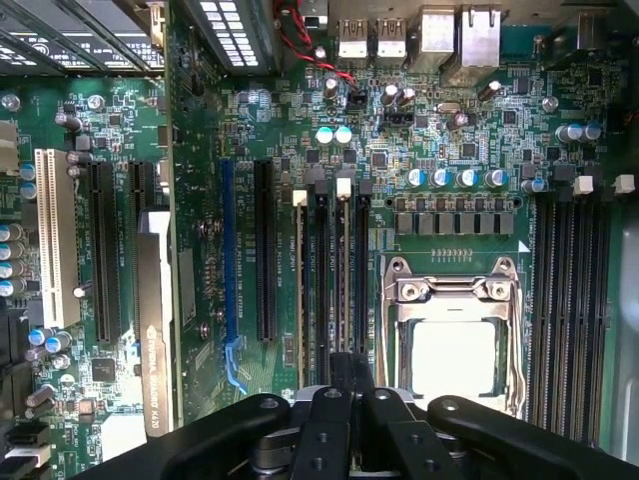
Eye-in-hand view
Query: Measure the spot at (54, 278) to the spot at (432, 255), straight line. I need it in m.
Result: Roughly 0.187 m.
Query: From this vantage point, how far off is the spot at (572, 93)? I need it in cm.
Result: 19.9 cm, roughly.
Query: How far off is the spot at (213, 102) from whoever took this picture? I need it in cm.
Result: Around 17.5 cm.
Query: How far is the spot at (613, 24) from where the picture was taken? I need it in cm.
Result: Maybe 18.1 cm.
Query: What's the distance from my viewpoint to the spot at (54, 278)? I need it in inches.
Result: The spot at (54, 278) sits about 7.4 in away.
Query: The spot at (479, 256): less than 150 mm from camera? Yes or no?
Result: no
